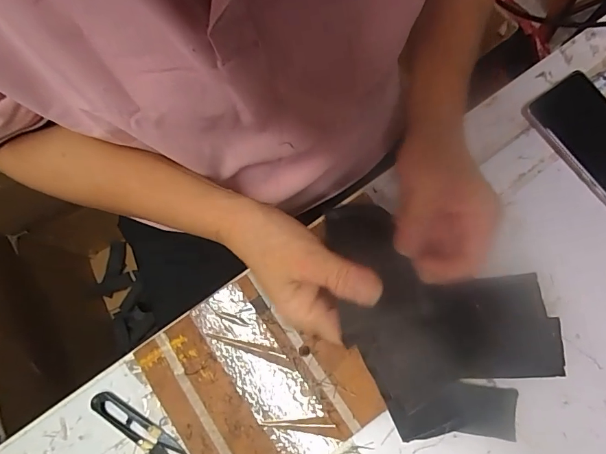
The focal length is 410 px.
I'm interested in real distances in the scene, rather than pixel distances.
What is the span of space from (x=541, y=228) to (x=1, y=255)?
95.7cm

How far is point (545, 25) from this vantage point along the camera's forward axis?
1155mm

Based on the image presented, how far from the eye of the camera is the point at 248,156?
34.2 cm

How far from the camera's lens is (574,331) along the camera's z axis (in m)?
0.367

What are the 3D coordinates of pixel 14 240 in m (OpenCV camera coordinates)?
(-0.625, 0.031, 0.934)

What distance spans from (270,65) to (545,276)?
0.318 metres

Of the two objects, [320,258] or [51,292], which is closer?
[320,258]

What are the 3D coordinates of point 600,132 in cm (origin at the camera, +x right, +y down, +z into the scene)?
(30.4, -9.7, 40.7)

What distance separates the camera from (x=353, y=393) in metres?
0.362

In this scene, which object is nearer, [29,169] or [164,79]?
[164,79]

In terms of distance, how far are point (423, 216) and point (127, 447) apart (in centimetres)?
34.3

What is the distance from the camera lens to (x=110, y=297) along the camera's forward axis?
1.142 meters

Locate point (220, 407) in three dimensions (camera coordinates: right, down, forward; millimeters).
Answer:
(-74, 164, 371)

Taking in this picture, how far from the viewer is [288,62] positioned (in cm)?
27.1

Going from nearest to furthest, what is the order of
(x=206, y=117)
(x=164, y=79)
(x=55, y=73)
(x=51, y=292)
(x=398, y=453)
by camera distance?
1. (x=55, y=73)
2. (x=164, y=79)
3. (x=206, y=117)
4. (x=398, y=453)
5. (x=51, y=292)

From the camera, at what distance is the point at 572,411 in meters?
0.352

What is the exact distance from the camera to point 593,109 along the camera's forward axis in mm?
411

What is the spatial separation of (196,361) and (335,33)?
0.983 feet

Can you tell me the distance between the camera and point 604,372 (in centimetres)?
35.6

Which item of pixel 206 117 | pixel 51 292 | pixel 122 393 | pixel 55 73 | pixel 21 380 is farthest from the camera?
pixel 51 292

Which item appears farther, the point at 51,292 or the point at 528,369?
the point at 51,292

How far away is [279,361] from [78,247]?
92.4 cm

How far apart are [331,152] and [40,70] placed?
8.76 inches
